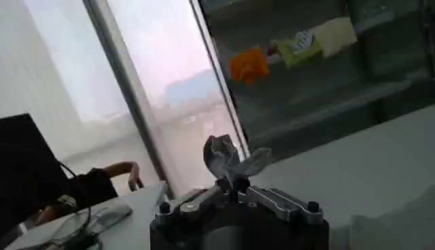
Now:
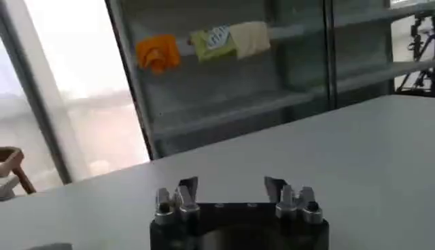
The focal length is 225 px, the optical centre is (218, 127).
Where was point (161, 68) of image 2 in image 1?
[253, 79]
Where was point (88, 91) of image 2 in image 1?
[179, 107]
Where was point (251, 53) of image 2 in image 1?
[337, 50]
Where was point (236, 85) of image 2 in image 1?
[315, 83]
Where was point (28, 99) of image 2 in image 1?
[134, 120]
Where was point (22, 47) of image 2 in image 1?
[129, 79]
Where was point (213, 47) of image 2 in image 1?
[299, 52]
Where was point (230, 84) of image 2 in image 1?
[309, 84]
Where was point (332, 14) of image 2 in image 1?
out of view
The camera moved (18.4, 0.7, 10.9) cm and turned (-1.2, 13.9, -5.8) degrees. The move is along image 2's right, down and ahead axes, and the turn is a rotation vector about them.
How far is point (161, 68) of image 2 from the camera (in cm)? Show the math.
Same point in image 1: (253, 79)
Lens distortion: small
Corrected for the turn = (253, 79) rotated by (1.2, -13.9, 5.8) degrees = (203, 76)
Parallax in x = 203 - 161 = 42 px
Pixels from centre = 203 - 218 = -15 px
Depth = (focal length · move right - pixels from centre · move ahead) / parallax = (225 · 18.4 - (-15) · 10.9) / 42 = (4140 - (-163.5)) / 42 = 4303.5 / 42 = 102.5 cm
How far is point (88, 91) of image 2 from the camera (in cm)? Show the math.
Same point in image 1: (179, 107)
Lens distortion: small
Corrected for the turn = (179, 107) rotated by (1.2, -13.9, 5.8) degrees = (122, 93)
Parallax in x = 122 - 88 = 34 px
Pixels from centre = 122 - 218 = -96 px
Depth = (focal length · move right - pixels from centre · move ahead) / parallax = (225 · 18.4 - (-96) · 10.9) / 34 = (4140 - (-1046.4)) / 34 = 5186.4 / 34 = 152.5 cm
